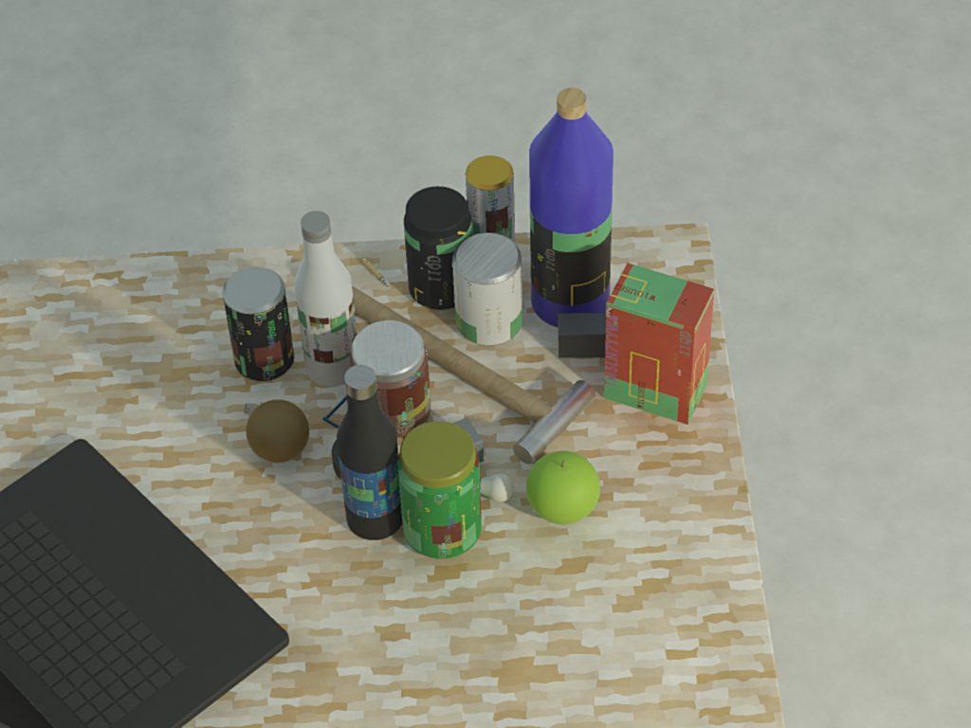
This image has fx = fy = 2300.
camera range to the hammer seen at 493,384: 246 centimeters
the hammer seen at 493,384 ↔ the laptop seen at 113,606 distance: 47 centimeters
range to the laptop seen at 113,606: 230 centimeters
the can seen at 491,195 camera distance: 250 centimeters
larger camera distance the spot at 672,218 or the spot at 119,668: the spot at 672,218
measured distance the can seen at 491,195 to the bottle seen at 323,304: 24 centimeters
